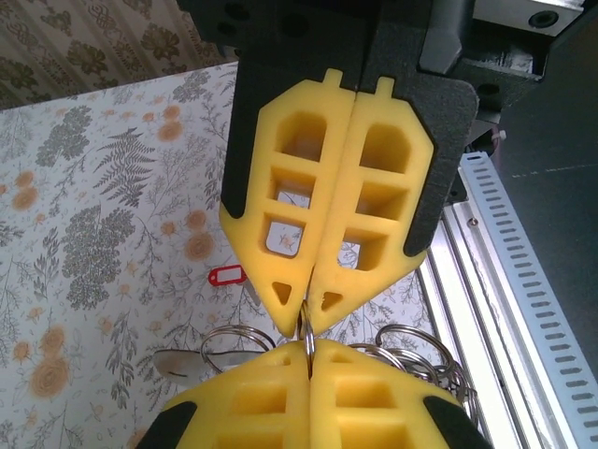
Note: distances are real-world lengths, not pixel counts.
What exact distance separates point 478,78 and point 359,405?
92 millimetres

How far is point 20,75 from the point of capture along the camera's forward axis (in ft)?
2.216

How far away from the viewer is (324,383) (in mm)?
69

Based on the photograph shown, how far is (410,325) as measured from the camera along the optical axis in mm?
385

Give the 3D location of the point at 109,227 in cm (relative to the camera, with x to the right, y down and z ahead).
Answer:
(-26.5, 0.4, 49.9)

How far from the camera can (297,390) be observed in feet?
0.221

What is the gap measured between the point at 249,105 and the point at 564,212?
465 millimetres

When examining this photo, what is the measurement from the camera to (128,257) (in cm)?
47.2

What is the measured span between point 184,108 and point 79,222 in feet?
0.773

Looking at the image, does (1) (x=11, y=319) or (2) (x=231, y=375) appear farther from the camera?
(1) (x=11, y=319)

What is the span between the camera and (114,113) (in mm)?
609

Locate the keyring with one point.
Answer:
(434, 365)

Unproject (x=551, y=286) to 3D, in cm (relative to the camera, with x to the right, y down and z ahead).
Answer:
(26.5, 6.5, 38.3)

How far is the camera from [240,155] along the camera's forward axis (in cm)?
8.1

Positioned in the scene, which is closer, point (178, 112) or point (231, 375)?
point (231, 375)

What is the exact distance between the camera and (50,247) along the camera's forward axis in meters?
0.498

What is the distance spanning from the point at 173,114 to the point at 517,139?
0.509 m

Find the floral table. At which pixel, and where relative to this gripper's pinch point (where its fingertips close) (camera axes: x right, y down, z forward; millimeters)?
(84, 234), offset (-303, -22, 406)

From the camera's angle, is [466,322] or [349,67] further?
[466,322]
